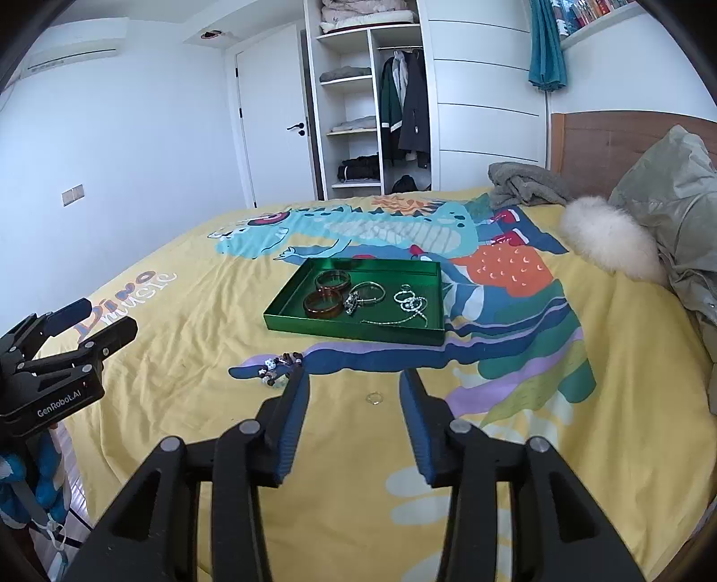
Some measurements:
What's the range from the camera to the spot at pixel column 365, row 183? Use m. Tell me briefly. About 1.74 metres from the camera.
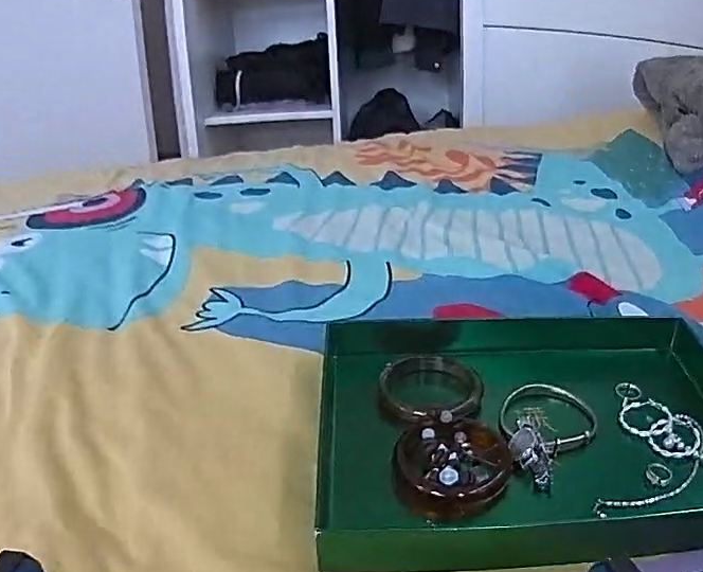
What's the range from the camera to the spot at pixel column 94, row 45? Use m. Tell me briefly. About 1.94 metres from the camera.
